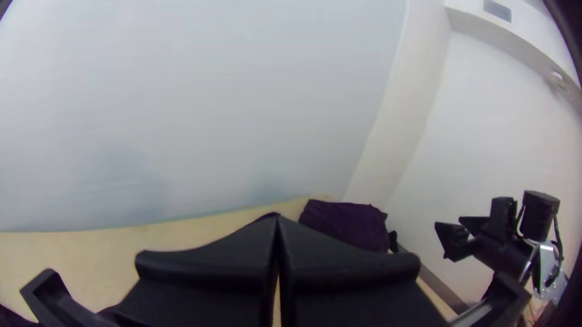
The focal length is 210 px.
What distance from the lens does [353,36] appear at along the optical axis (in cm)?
52.4

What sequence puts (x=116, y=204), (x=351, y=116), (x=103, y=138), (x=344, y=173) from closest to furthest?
(x=103, y=138), (x=116, y=204), (x=351, y=116), (x=344, y=173)

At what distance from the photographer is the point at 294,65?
0.479 m

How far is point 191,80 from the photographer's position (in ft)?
1.202

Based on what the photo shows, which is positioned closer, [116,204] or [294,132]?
[116,204]

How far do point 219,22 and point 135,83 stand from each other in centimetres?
20.0

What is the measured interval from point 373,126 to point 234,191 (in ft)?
2.216

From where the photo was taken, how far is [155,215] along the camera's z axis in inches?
18.07

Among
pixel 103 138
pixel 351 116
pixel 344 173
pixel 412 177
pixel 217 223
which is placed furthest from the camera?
pixel 412 177

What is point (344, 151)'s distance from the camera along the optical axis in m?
0.809

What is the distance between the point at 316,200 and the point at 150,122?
49.4 centimetres

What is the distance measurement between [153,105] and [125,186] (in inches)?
7.70

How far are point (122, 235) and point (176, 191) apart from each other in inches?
7.06

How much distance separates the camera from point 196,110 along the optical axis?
1.330 feet

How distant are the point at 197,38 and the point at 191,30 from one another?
21 mm

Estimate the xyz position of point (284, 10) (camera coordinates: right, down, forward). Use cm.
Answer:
(1.9, -35.8, 37.9)

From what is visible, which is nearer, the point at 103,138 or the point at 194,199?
the point at 103,138

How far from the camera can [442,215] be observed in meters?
1.294

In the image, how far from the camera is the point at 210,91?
401 millimetres

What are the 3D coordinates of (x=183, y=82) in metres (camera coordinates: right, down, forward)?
(-0.182, -0.167, 0.360)

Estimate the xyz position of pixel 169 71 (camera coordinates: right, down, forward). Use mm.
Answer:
(-203, -184, 331)

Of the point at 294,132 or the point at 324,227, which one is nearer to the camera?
the point at 324,227

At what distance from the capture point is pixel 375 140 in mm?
926
